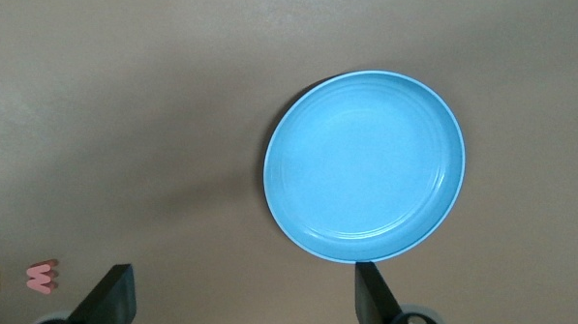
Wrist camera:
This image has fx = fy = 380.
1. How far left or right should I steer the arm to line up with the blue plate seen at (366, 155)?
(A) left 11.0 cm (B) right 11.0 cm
(B)
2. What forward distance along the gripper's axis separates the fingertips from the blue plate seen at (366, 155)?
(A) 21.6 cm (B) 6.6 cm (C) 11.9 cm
(A)
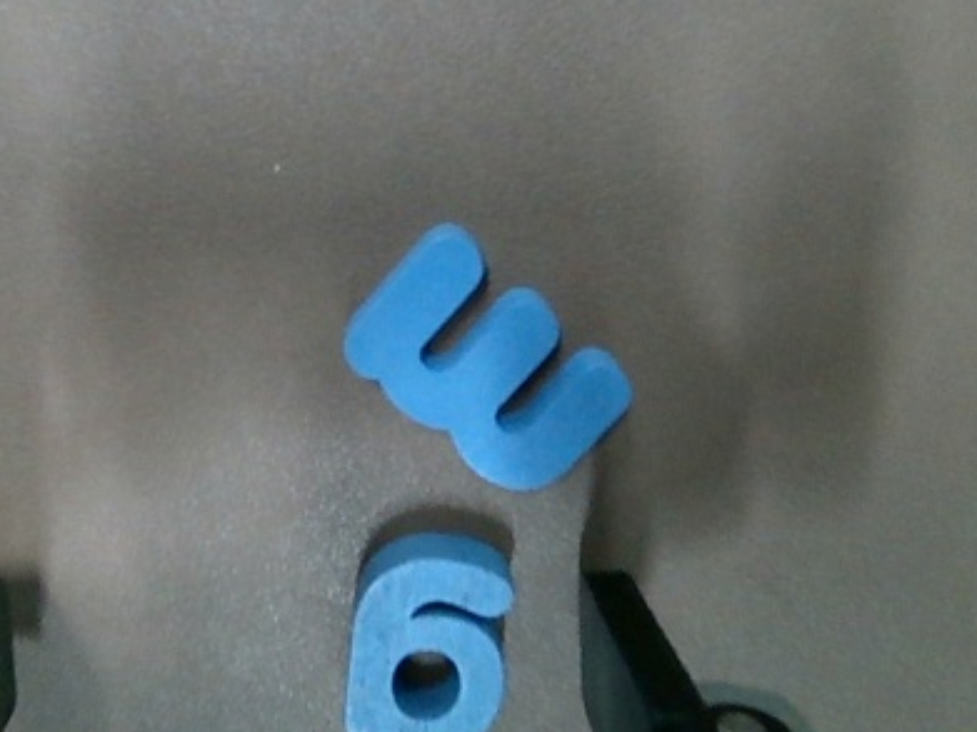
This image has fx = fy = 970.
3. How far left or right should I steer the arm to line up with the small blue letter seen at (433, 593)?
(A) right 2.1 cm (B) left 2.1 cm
(A)
